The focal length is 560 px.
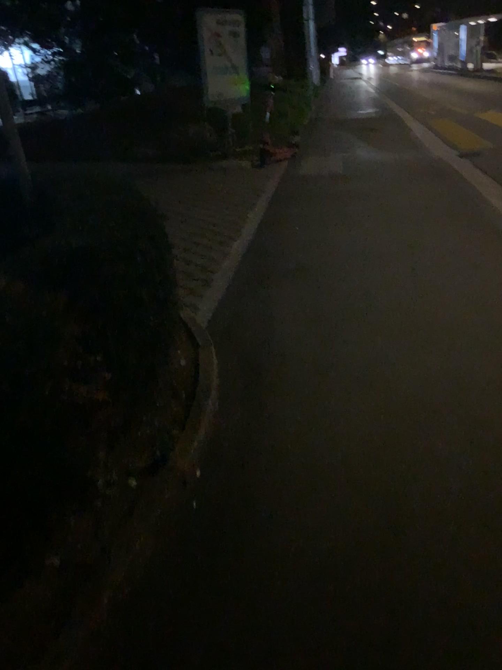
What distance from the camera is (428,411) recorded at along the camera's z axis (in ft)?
8.20

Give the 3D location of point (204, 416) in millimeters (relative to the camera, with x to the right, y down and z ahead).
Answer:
(-207, 398, 2514)

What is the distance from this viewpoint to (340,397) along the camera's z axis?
2.65 metres

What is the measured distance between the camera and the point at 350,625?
61.6 inches

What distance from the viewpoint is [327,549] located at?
1.82 meters

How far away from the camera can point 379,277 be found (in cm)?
408

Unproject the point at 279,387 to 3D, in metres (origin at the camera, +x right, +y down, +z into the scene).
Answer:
(0.15, 0.30, 2.77)

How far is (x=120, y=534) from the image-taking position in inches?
71.7

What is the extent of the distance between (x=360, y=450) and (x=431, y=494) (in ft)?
1.14

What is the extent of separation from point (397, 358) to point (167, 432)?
1.32m

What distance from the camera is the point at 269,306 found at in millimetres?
3721

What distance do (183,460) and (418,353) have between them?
149cm

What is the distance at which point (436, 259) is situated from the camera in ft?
14.3

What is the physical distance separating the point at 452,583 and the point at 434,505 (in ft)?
1.09

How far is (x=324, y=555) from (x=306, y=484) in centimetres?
34

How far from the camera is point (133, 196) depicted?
271 cm

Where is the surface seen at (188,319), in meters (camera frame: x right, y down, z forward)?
(-0.39, -0.05, 3.55)
